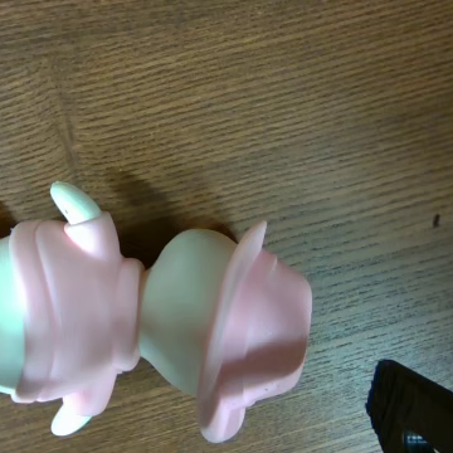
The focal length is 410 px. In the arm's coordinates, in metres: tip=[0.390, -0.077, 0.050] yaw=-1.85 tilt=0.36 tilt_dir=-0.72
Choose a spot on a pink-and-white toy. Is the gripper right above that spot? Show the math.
Pink-and-white toy: at (63, 312)
Where the gripper would land: (169, 347)
Gap right in the picture ≈ -0.028 m
Gap up in the picture ≈ 0.010 m
Picture right, in the arm's axes = (cos(yaw), sin(yaw)) = (cos(-1.85), sin(-1.85)) = (-0.276, -0.961)
Picture up, in the arm's axes = (-sin(yaw), cos(yaw)) = (0.961, -0.276)
Move = gap right × picture right + gap up × picture up = -0.028 × (-0.276, -0.961) + 0.010 × (0.961, -0.276) = (0.017, 0.024) m
Goal = tip + move = (0.390, -0.077) + (0.017, 0.024) = (0.407, -0.053) m
Length of the move = √(0.017² + 0.024²) = 0.029 m
Lined up (within 0.02 m)? 0.029 ≥ 0.02, so no
